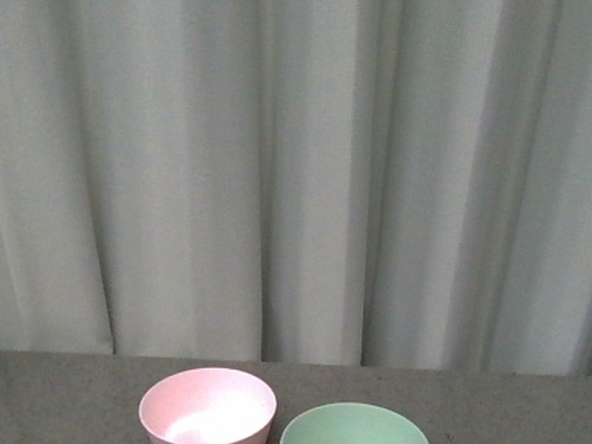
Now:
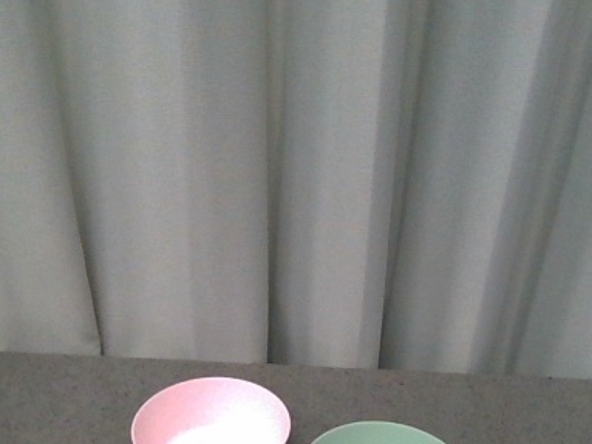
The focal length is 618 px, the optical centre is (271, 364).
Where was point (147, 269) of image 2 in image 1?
[155, 277]
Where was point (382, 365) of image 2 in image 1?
[364, 363]
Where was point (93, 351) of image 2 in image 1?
[106, 351]
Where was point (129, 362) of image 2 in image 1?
[138, 360]
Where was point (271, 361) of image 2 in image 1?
[264, 359]
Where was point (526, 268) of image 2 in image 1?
[490, 275]
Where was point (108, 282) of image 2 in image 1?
[121, 288]
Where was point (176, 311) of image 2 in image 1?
[180, 314]
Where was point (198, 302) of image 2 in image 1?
[199, 305]
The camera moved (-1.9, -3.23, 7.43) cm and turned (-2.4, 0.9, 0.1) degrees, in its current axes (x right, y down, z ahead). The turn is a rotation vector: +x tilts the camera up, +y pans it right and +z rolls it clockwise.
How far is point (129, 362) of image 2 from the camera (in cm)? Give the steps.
Match in image 1: (138, 360)
Lens distortion: small
Corrected for the turn = (138, 360) rotated by (2.4, -0.9, -0.1) degrees = (128, 334)
Disparity in y = 334 − 362 = -28 px
Pixels from centre = 334 − 364 = -30 px
Depth = (focal length × move down − pixels from centre × move ahead) / disparity = (618 × (-3.23) − (-30) × 7.43) / (-28) = (-1996.14 − (-222.9)) / (-28) = -1773.24 / (-28) = 63.3 cm
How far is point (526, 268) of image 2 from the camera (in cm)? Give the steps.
Match in image 1: (490, 275)
Lens distortion: small
Corrected for the turn = (490, 275) rotated by (2.4, -0.9, -0.1) degrees = (480, 249)
Disparity in x = 480 − 526 = -46 px
Pixels from centre = 480 − 271 = 209 px
Depth = (focal length × move right − pixels from centre × move ahead) / disparity = (618 × (-1.9) − 209 × 7.43) / (-46) = (-1174.2 − 1552.87) / (-46) = -2727.07 / (-46) = 59.3 cm
